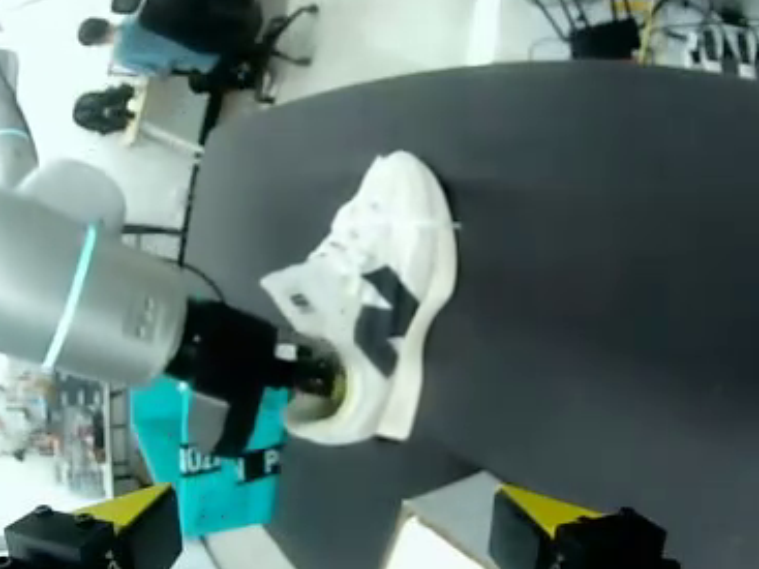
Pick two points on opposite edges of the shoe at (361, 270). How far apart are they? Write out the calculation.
Physical size ≈ 28.4 cm
Edge pixels: (310, 440), (398, 151)
Size in the image = √((398 − 310)² + (440 − 151)²) = 302 px
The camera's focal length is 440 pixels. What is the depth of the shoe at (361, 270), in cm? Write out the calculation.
Distance = focal length × physical size ÷ size in the image = 440 × 28.4 ÷ 302 = 41.4 cm
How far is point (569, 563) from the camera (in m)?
0.06
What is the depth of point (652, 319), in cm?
24.6
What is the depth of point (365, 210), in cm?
39.2
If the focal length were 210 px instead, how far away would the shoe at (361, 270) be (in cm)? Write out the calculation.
Distance = focal length × physical size ÷ size in the image = 210 × 28.4 ÷ 302 = 19.7 cm
